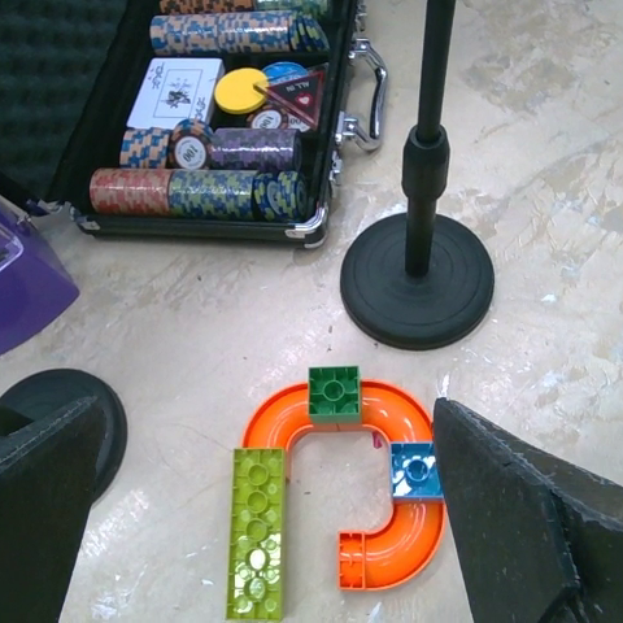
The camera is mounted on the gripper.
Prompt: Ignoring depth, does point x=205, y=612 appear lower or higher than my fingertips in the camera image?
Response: Lower

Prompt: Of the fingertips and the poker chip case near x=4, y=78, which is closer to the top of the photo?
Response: The poker chip case near x=4, y=78

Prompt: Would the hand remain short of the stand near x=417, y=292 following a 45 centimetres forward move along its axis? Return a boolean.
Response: False

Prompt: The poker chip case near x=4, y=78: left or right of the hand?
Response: Left

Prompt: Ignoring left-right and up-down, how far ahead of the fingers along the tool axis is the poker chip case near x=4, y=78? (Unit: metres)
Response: 0.34 metres

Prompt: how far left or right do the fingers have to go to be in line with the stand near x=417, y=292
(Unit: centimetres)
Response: Right 9 centimetres

